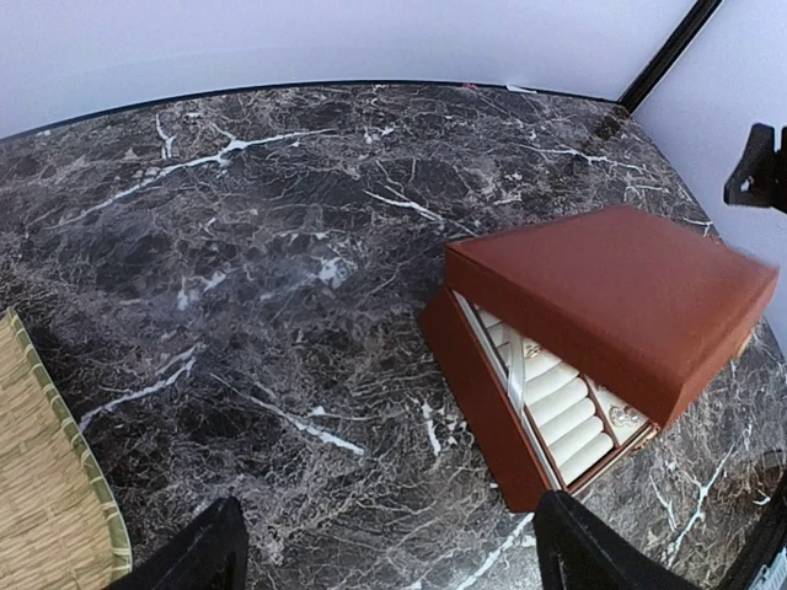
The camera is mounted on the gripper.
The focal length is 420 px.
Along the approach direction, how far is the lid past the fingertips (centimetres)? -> 11.5
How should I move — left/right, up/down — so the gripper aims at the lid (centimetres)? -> right: 13.7 and up: 0.4
